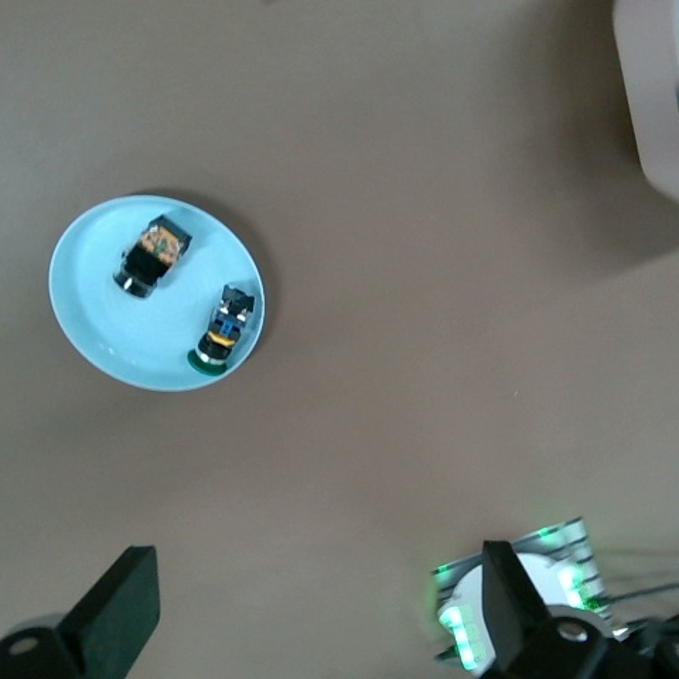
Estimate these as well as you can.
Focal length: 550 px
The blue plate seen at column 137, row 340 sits 417 millimeters from the gripper's fingertips.
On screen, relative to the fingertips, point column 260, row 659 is lower.
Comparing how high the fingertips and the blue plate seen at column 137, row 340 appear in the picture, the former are lower.
